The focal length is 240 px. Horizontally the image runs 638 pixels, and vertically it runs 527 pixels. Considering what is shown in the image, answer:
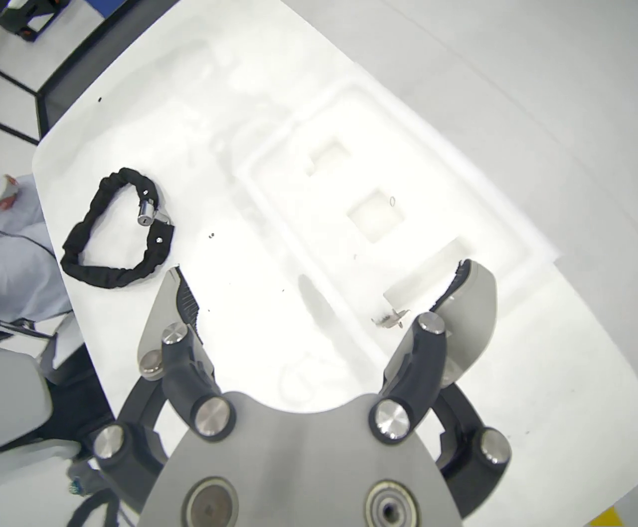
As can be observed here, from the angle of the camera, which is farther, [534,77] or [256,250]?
[534,77]

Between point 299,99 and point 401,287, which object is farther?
point 299,99

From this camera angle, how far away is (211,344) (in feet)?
1.048

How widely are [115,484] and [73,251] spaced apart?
1.599ft

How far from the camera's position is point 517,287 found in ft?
0.718

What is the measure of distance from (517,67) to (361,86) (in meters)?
1.030

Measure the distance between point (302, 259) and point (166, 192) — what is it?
0.814 feet

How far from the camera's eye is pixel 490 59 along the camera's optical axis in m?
0.842

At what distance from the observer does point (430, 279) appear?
0.243 m

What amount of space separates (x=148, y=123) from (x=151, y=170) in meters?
0.094

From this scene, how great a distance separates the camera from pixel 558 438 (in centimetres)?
21.9

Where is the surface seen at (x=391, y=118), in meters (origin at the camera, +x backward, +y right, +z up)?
(-0.264, 0.087, 0.152)

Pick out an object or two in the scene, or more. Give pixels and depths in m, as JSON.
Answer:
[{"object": "single key", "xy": [390, 319], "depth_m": 0.243}]

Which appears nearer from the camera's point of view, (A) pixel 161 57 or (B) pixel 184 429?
(B) pixel 184 429

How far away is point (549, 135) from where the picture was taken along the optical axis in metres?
0.767

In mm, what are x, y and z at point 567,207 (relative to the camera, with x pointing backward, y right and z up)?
(-729, 843, 150)

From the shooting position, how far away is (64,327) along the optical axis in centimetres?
71.7

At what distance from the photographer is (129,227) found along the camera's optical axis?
37.7cm
